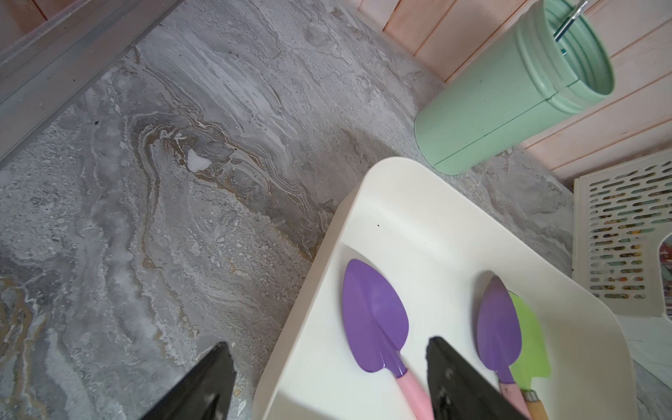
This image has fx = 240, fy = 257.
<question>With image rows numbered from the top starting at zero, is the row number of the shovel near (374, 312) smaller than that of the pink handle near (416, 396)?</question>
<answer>yes</answer>
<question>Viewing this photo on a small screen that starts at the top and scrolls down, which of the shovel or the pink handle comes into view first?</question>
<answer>the shovel</answer>
